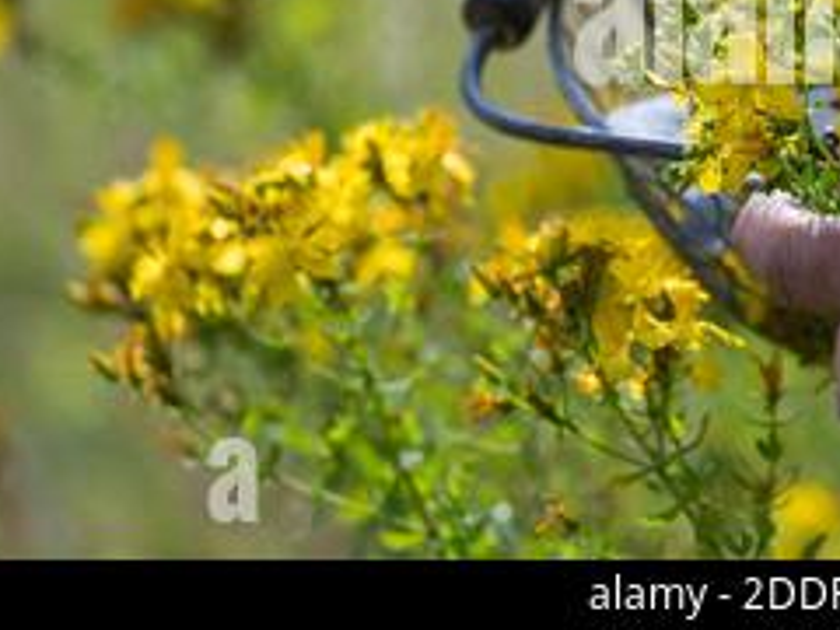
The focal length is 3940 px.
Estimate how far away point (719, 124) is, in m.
0.989
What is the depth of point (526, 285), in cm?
105.5
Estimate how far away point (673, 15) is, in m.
0.989
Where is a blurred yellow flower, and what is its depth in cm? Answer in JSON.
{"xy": [267, 232], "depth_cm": 112.2}
